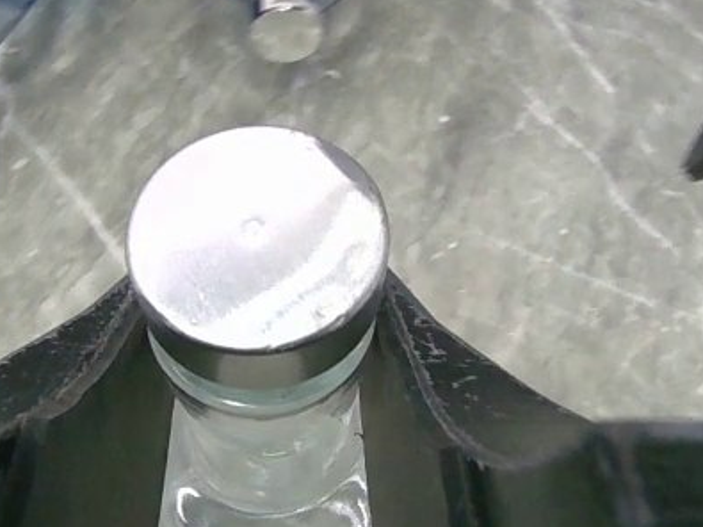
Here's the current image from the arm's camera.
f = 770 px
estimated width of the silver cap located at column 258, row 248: 0.031 m
